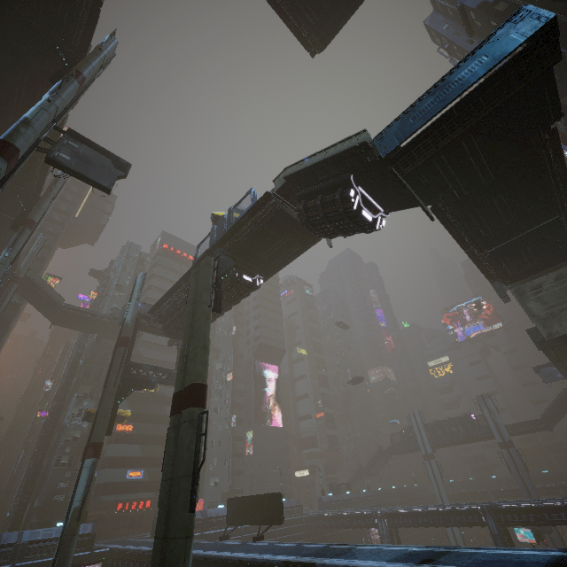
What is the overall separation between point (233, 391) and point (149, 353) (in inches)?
889

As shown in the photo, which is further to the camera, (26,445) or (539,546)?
(539,546)

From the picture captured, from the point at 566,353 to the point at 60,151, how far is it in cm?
4296

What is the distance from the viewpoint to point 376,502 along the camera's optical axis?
5872cm

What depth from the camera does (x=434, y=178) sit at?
44.5ft

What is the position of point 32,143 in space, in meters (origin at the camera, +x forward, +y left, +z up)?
(14.23, 12.61, 7.05)

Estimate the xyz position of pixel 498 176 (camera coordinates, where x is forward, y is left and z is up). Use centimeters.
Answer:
(1378, -1044, 519)

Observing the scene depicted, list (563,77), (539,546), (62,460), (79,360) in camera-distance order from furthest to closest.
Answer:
1. (539,546)
2. (79,360)
3. (62,460)
4. (563,77)

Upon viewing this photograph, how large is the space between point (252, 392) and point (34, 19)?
62352mm

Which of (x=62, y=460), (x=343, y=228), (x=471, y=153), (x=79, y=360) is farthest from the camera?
(x=79, y=360)

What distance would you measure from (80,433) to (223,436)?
2483cm

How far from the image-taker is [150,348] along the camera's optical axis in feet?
169

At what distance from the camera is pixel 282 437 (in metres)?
63.6

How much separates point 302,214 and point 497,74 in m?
9.73

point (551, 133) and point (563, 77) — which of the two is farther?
point (563, 77)

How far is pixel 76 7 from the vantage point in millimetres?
18547

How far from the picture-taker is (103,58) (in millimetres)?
20688

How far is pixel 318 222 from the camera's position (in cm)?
1655

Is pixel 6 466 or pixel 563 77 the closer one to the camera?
pixel 563 77

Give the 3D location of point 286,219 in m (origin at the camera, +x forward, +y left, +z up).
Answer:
(18.67, -0.20, 4.23)

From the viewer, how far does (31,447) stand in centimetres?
5169

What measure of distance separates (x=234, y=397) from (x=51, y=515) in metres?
33.5

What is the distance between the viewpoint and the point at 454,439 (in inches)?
2211
